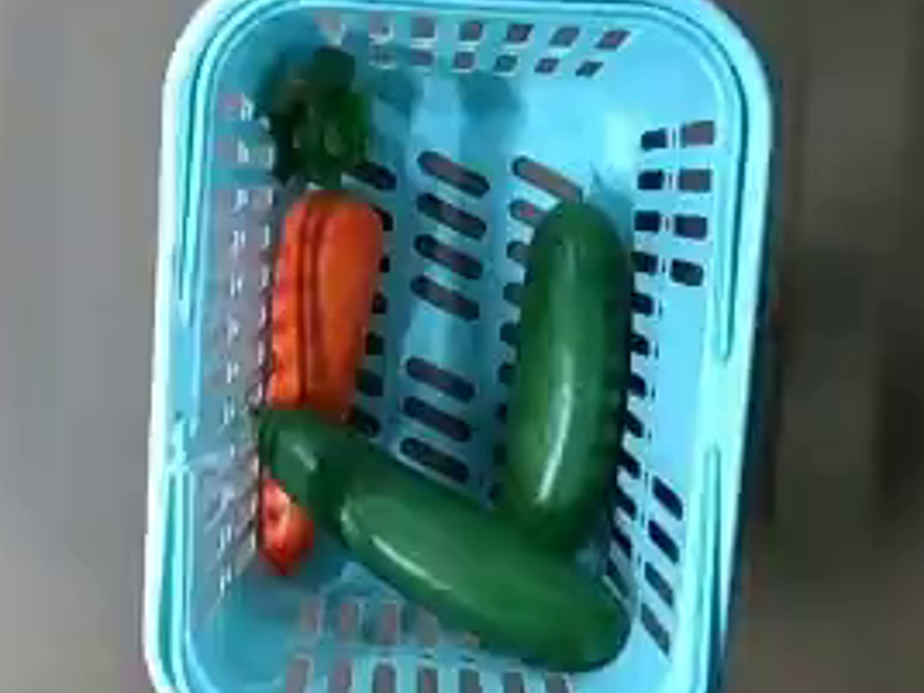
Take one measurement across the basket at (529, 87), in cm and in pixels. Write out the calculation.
True span ~ 19.7 cm
Edges: (157, 359), (750, 390)
Span in pixels = sqrt((750 - 157)**2 + (390 - 359)**2) = 594 px
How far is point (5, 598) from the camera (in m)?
0.61
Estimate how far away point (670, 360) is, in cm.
50.2
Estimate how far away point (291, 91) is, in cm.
53.7
